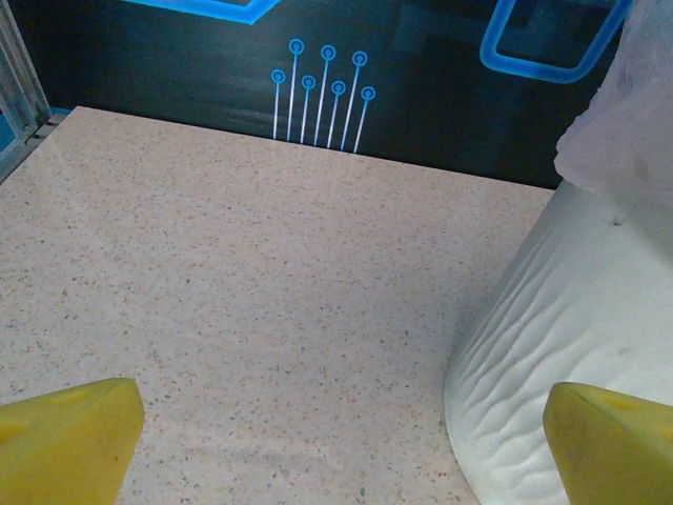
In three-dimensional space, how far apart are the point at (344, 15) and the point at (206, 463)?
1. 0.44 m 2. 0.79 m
1

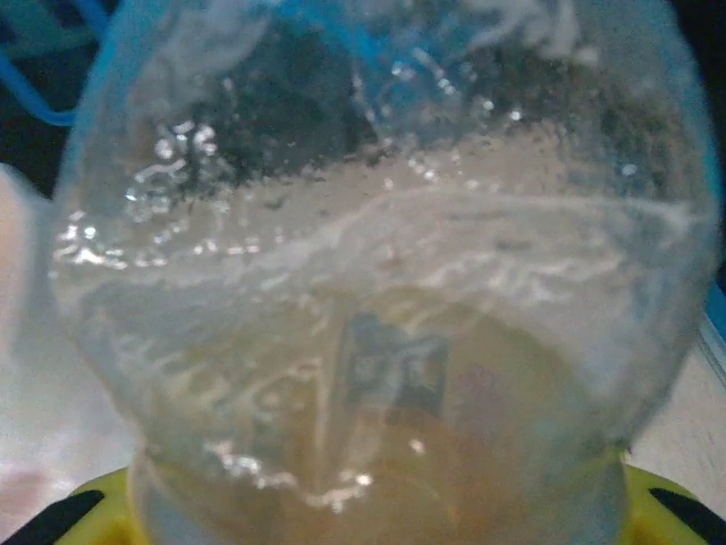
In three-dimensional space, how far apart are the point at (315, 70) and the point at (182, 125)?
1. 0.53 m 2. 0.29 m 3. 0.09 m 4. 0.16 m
4

